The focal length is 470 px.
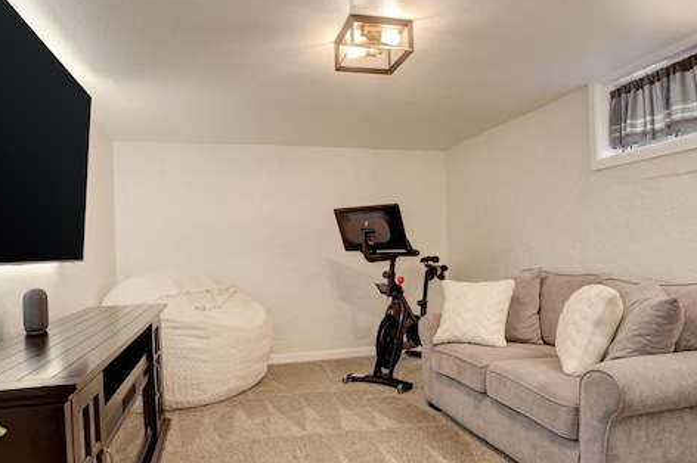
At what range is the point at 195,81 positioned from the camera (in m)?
2.92

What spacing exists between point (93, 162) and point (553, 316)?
3526mm

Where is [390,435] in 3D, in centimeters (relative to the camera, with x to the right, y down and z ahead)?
(25, 123, 273)

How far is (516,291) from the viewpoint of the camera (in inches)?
127

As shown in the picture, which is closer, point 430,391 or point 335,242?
point 430,391

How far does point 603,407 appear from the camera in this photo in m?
1.79

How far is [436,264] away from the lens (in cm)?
476

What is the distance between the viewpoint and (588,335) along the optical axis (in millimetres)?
2208

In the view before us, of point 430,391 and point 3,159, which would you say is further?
point 430,391

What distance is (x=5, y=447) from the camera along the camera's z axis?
3.81 ft

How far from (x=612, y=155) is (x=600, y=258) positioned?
682mm

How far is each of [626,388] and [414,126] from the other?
2.89 meters

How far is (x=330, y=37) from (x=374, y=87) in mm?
808

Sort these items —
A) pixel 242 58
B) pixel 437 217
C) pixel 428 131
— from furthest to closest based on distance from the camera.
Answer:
pixel 437 217
pixel 428 131
pixel 242 58

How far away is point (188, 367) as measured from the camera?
128 inches

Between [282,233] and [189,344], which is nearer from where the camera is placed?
[189,344]

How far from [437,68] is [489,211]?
1943 millimetres

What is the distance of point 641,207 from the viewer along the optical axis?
2850 millimetres

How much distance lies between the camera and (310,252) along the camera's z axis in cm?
478

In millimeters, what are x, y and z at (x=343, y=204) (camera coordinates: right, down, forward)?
(-55, -278, 4909)

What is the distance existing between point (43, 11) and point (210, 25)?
2.26ft

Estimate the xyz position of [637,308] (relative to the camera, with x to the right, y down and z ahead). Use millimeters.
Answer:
(1345, 364, 2164)

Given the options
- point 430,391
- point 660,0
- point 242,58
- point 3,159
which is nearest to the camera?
point 3,159
